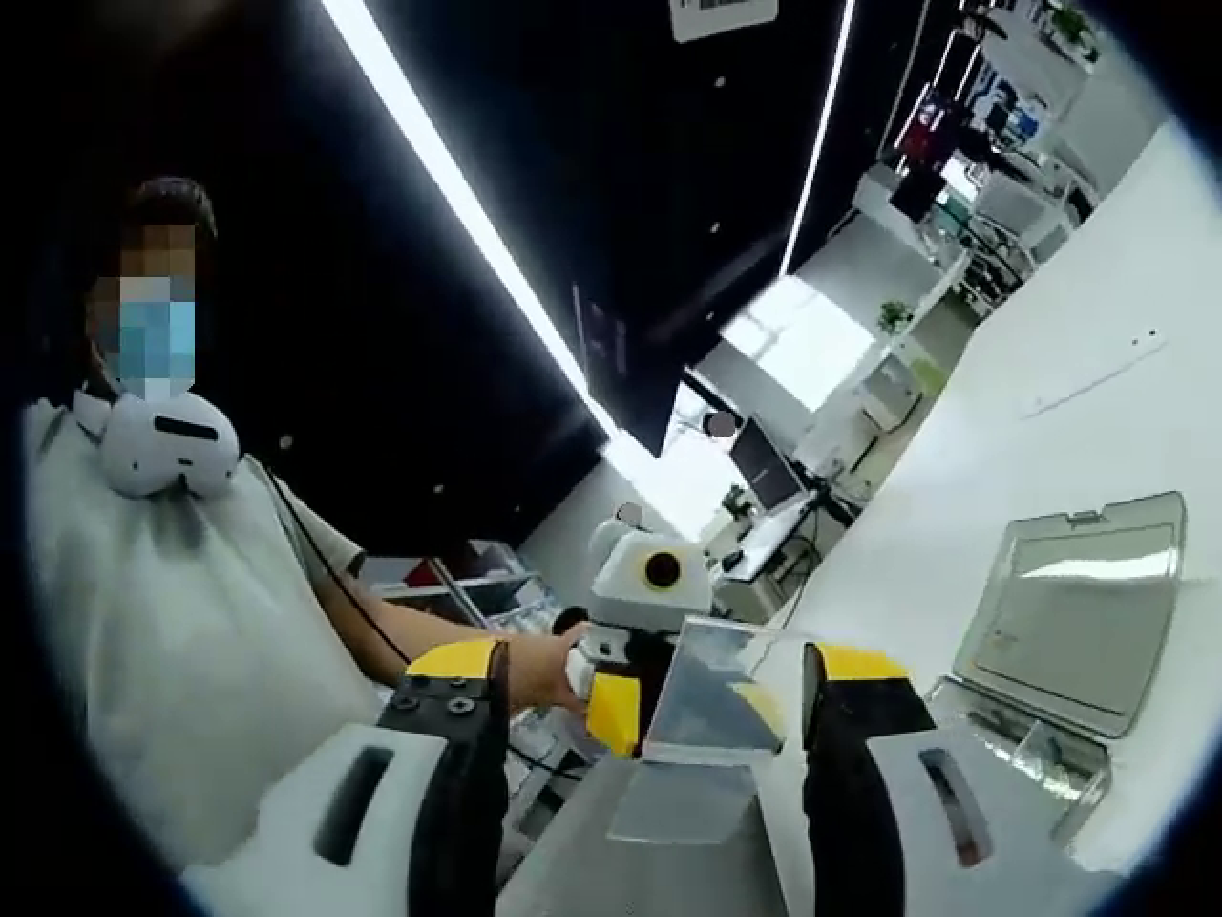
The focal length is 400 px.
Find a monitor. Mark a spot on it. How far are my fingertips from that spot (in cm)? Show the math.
Where the fingertips would meet: at (677, 628), depth ≈ 12.8 cm
Monitor: at (770, 476), depth ≈ 103.6 cm
Ahead = object depth - fingertip depth = 103.6 - 12.8 = 90.8 cm
Right of the fingertips ≈ 32.6 cm
Down from the fingertips ≈ -2.3 cm
Distance = √(ahead² + right² + down²) = √(90.8² + 32.6² + (-2.3)²) = 96.5 cm
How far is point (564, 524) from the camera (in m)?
4.674
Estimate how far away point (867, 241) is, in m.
4.570
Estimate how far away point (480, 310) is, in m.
2.277
